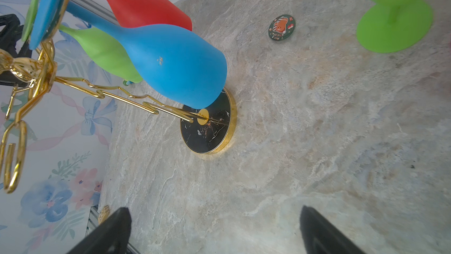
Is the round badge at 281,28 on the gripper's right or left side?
right
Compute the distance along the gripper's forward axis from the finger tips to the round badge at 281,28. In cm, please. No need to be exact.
31
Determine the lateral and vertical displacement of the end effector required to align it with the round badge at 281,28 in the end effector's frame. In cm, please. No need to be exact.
13 right, then 7 up
